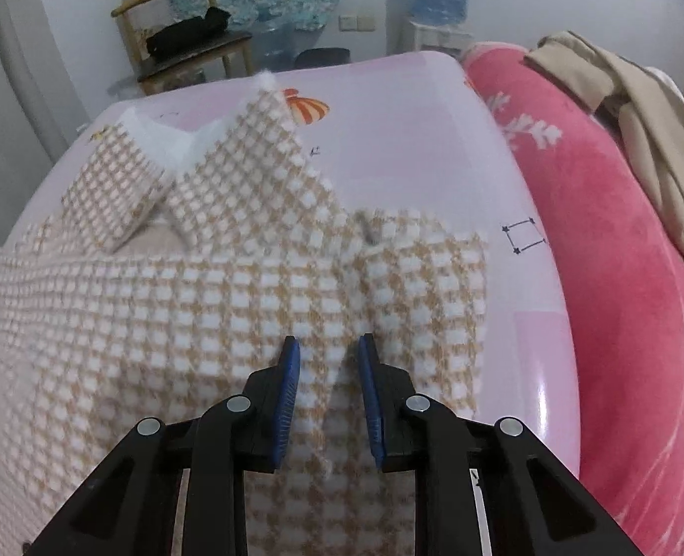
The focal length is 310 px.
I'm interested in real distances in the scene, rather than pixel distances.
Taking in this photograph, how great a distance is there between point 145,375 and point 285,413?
8.0cm

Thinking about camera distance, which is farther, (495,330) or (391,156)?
(391,156)

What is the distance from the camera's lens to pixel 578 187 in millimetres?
159

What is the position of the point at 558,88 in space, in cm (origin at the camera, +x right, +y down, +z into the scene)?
(22.6, -19.5, 20.9)

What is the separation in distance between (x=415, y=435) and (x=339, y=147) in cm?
20.5

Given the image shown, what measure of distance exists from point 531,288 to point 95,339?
229mm

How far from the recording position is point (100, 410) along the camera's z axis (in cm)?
10.3

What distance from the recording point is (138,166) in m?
0.185

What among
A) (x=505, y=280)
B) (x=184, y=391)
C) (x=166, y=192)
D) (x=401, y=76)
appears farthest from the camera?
(x=401, y=76)

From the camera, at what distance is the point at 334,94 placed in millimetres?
269

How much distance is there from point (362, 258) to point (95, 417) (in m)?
0.155

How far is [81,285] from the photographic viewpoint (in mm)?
133

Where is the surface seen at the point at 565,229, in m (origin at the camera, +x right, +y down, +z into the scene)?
(0.144, -0.031, 0.156)

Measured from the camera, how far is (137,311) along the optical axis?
0.417 feet

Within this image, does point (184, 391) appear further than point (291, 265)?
No

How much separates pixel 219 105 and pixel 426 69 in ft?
0.774

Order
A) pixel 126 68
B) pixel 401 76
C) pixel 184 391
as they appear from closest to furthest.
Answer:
pixel 184 391 → pixel 401 76 → pixel 126 68

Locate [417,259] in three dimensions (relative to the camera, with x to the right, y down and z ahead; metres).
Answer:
(0.031, -0.008, 0.123)

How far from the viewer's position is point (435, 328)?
11.1 centimetres

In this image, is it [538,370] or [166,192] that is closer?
[538,370]

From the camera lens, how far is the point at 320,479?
0.101 m

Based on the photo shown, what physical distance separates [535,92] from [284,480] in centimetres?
35.5

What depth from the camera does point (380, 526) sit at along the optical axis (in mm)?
88
